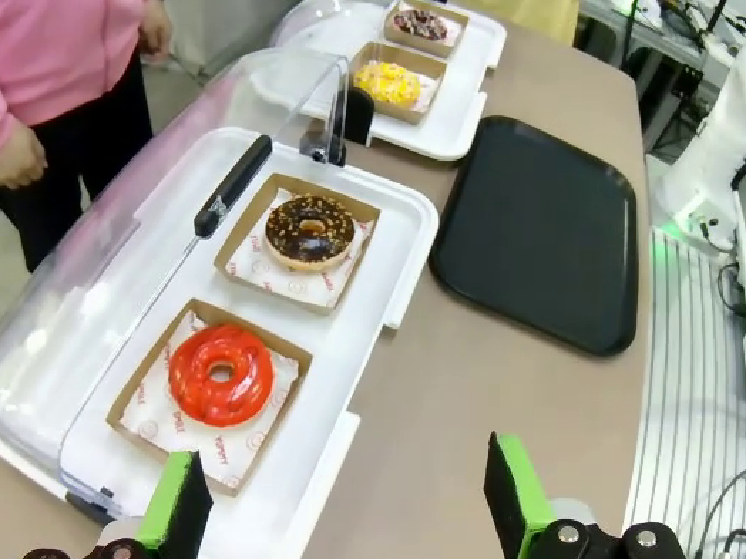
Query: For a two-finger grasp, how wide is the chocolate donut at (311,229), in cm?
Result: The width across the chocolate donut at (311,229) works out to 9.0 centimeters.
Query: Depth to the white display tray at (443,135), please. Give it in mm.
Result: The depth of the white display tray at (443,135) is 664 millimeters.
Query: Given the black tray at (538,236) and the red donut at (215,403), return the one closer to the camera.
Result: Of the red donut at (215,403) and the black tray at (538,236), the one nearer the lens is the red donut.
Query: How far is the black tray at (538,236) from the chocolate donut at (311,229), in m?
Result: The direct distance between the black tray at (538,236) and the chocolate donut at (311,229) works out to 0.290 meters.
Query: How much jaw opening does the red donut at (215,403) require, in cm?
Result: The width of the red donut at (215,403) is 8.9 centimeters.
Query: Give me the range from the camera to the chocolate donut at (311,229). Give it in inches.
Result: The range from the camera to the chocolate donut at (311,229) is 21.1 inches.
